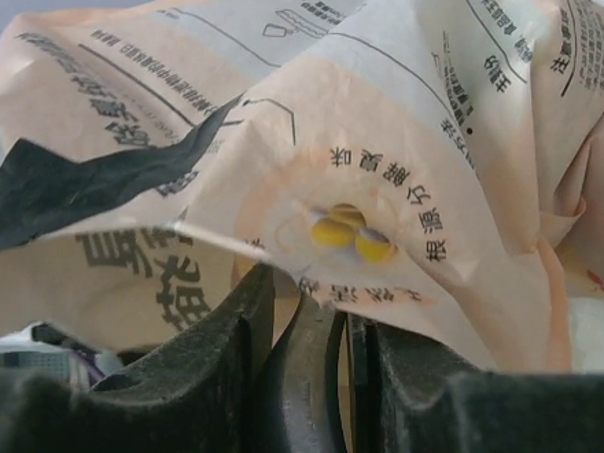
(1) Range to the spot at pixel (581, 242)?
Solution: about 18.3cm
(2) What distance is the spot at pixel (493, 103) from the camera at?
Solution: about 14.9cm
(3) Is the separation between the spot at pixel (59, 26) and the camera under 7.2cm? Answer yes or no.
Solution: no
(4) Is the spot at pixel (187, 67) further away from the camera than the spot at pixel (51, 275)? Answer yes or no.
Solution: yes
